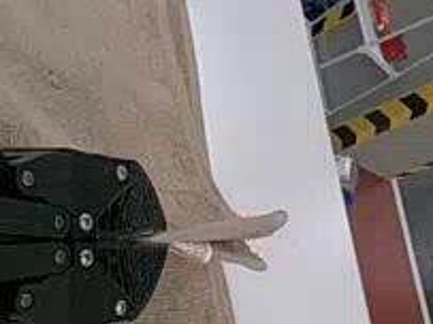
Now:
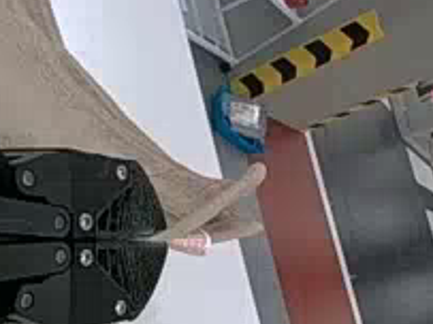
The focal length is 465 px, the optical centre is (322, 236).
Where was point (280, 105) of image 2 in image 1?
[369, 155]
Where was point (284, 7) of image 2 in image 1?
[383, 62]
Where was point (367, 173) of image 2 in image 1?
out of view
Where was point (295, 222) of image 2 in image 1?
[380, 273]
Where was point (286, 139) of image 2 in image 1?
[374, 189]
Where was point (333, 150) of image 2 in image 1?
[419, 197]
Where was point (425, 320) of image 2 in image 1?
out of view
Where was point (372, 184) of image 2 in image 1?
out of view
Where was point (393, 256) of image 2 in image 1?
out of view
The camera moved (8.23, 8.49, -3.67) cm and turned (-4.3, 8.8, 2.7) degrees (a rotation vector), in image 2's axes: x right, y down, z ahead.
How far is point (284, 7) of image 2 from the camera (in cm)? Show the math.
Match in image 1: (383, 62)
Lens distortion: small
Corrected for the turn = (383, 62) rotated by (4.3, -8.8, -2.7) degrees = (303, 21)
Shift in x = 303 - 284 = 19 px
Pixels from centre = 303 - 322 = -19 px
Depth = (focal length × move right - pixels from centre × move ahead) / shift = (465 × 8.23 - (-19) × (-3.67)) / 19 = (3826.95 - 69.73) / 19 = 3757.22 / 19 = 197.7 cm
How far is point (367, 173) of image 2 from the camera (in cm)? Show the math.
Match in image 1: out of view, so can't triangulate
Depth ≈ 444.1 cm
